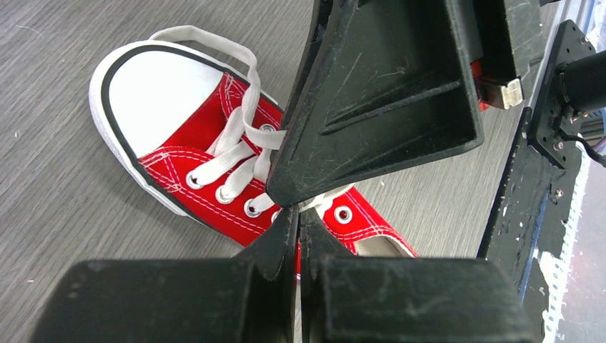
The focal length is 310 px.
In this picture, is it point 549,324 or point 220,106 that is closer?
point 220,106

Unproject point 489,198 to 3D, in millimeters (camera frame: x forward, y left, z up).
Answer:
(311, -190, -26)

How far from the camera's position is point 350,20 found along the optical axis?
9.1cm

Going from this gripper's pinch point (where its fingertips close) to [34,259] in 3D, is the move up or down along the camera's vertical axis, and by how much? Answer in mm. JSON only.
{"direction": "down", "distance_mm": 28}

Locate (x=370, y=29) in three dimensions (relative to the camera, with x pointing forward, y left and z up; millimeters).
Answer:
(98, -22, 46)

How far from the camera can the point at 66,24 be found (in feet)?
0.587

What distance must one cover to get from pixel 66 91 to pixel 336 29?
6.57 inches

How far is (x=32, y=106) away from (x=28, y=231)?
0.222ft

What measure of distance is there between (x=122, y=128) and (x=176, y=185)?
0.121 ft

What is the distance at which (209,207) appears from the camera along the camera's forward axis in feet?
0.520

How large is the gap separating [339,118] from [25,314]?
186 millimetres

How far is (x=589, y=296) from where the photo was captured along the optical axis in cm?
36.0

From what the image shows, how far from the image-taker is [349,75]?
104 mm

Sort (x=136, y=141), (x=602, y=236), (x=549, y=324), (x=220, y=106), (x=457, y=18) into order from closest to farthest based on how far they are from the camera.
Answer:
1. (x=457, y=18)
2. (x=136, y=141)
3. (x=220, y=106)
4. (x=549, y=324)
5. (x=602, y=236)

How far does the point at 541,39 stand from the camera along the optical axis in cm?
9.2

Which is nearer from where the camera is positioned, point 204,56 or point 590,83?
point 204,56

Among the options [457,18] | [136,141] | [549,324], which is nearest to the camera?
[457,18]

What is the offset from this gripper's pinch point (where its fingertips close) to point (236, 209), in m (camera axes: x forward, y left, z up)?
(0.010, 0.031, -0.001)

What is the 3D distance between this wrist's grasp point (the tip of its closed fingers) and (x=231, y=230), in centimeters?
3.9

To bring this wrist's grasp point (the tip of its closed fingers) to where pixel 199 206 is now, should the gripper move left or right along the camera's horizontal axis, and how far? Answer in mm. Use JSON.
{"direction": "left", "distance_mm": 50}

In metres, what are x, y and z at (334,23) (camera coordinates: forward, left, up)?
(0.094, -0.010, 0.046)

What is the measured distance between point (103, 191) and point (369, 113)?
0.517ft

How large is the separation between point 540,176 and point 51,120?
0.449m

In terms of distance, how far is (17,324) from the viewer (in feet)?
0.508

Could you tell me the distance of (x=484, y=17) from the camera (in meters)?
0.097

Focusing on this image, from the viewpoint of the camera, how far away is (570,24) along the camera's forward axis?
401 millimetres

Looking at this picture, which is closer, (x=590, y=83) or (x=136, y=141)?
(x=136, y=141)
